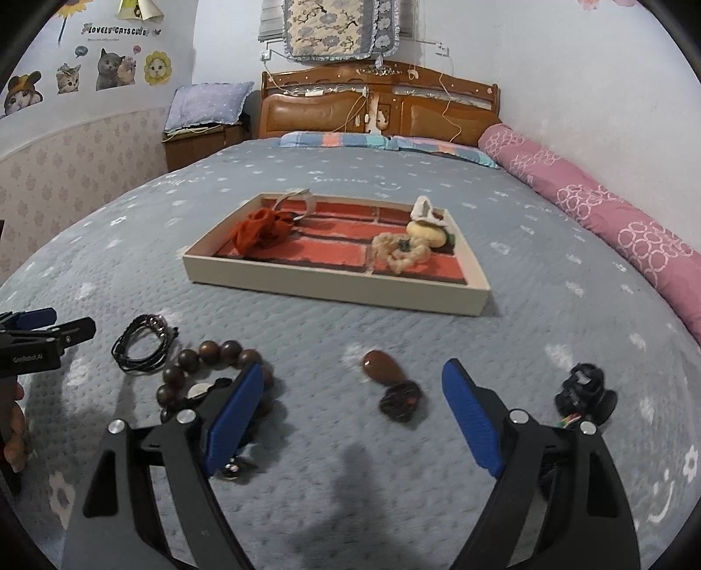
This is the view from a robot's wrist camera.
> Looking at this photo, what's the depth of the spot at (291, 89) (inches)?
about 62.4 inches
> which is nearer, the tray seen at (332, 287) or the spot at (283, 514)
the spot at (283, 514)
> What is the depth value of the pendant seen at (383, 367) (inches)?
about 7.7 inches
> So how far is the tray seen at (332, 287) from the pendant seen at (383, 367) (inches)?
about 3.7 inches
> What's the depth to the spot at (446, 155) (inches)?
about 52.2 inches
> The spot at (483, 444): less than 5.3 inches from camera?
yes
